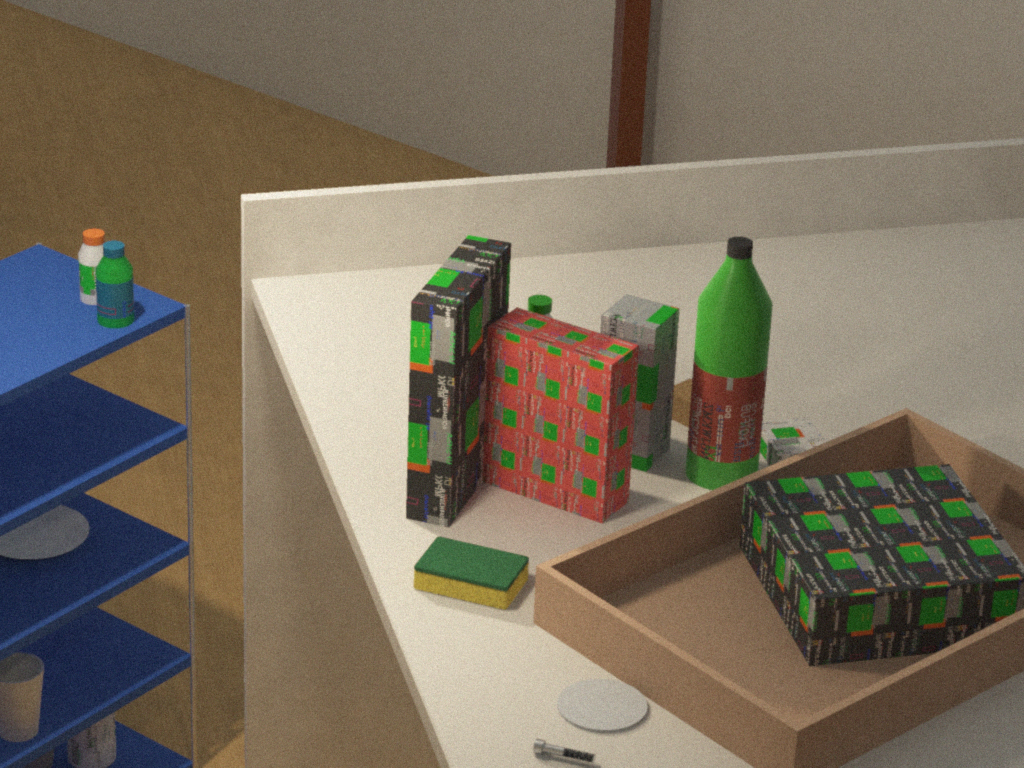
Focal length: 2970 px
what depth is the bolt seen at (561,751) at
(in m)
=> 3.06 meters
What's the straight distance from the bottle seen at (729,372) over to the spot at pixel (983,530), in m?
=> 0.36 meters
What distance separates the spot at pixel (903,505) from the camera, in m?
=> 3.37 meters
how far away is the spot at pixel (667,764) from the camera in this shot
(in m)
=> 3.06 meters
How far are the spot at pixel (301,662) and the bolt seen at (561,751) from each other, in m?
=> 1.33 meters
